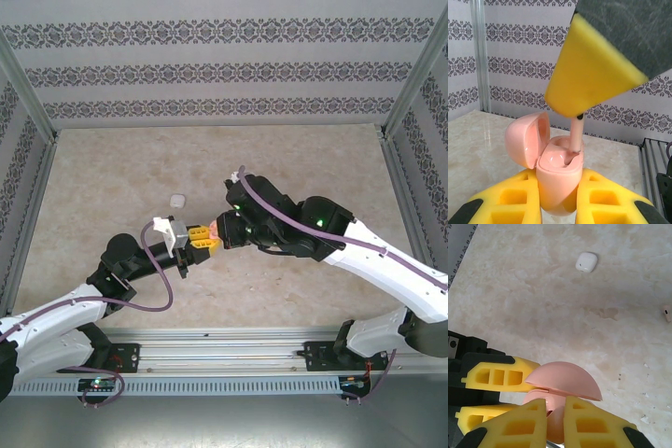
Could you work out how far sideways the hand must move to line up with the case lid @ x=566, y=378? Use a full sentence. Lining my fingers up with the case lid @ x=566, y=378 takes a sideways move of 0.6 centimetres to the right.
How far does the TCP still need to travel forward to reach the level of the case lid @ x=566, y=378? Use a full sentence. Measured along the approach axis, the fingertips are short of the case lid @ x=566, y=378 by 1.4 centimetres.
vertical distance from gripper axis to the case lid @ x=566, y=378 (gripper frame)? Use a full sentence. The vertical component of the case lid @ x=566, y=378's offset from the gripper axis, in the wrist image, is 0.8 centimetres up.
